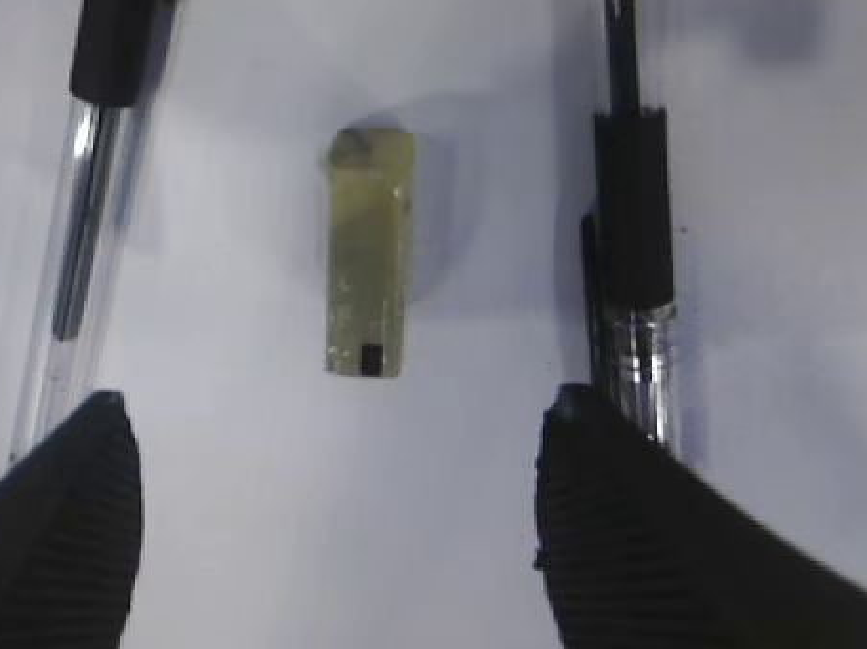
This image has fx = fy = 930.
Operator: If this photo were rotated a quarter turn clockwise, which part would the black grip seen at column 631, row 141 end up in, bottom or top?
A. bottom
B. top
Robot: A. bottom
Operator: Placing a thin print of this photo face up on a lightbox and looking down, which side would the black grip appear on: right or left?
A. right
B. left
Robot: A. right
